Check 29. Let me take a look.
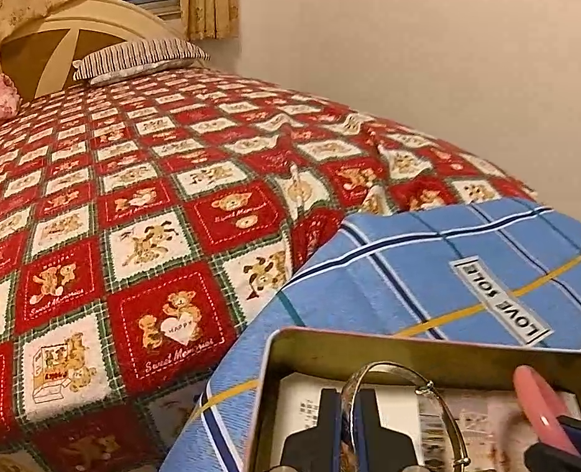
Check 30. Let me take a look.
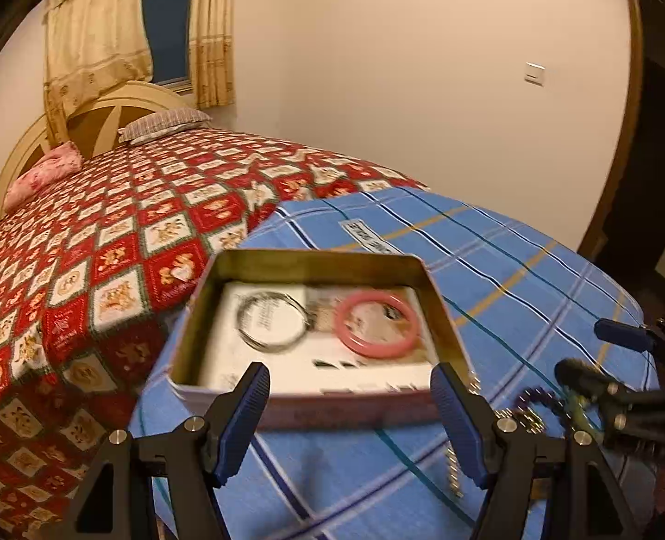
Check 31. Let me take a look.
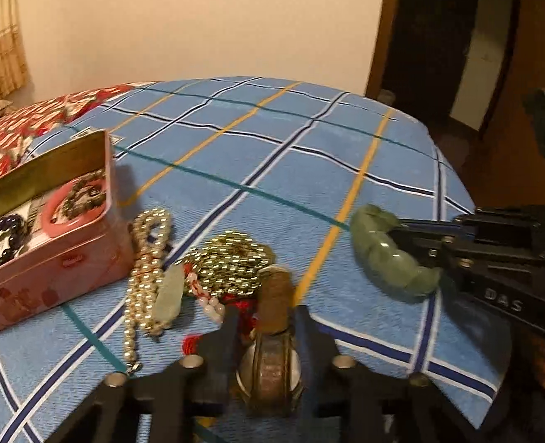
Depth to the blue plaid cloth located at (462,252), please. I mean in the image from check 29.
30.7 cm
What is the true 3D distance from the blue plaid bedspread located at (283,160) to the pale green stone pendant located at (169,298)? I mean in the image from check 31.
15.9 cm
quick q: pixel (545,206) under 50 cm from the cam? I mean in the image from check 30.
no
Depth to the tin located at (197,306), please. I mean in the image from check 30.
20.3 cm
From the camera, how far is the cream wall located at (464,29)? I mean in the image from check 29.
126.8 cm
